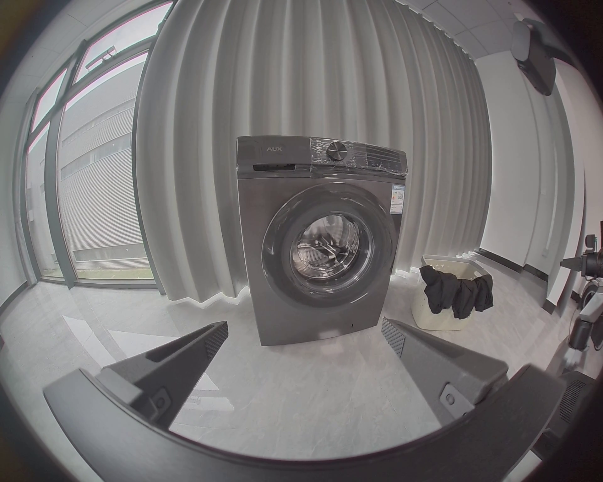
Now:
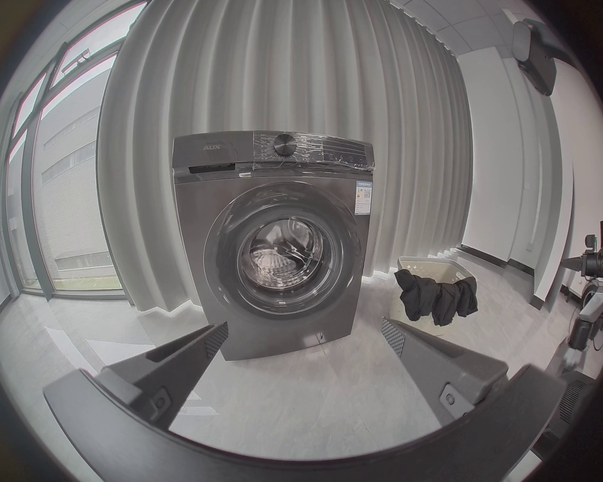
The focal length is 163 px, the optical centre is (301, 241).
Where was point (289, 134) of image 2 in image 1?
[340, 142]
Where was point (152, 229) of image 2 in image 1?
[192, 221]
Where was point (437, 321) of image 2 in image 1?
[457, 314]
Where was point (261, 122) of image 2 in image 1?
[297, 125]
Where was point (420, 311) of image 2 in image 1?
[441, 304]
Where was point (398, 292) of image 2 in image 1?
[422, 287]
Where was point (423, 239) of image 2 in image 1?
[443, 241]
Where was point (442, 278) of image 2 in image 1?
[462, 275]
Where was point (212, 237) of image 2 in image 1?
[272, 228]
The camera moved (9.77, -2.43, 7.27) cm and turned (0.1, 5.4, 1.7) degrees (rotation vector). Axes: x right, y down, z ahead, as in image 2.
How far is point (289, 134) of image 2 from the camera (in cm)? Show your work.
Same point in image 1: (340, 142)
Lens distortion: too large to triangulate
Depth by eye: about 38.7 cm
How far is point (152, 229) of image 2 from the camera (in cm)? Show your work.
Same point in image 1: (192, 221)
Lens distortion: too large to triangulate
Depth by eye: about 66.8 cm
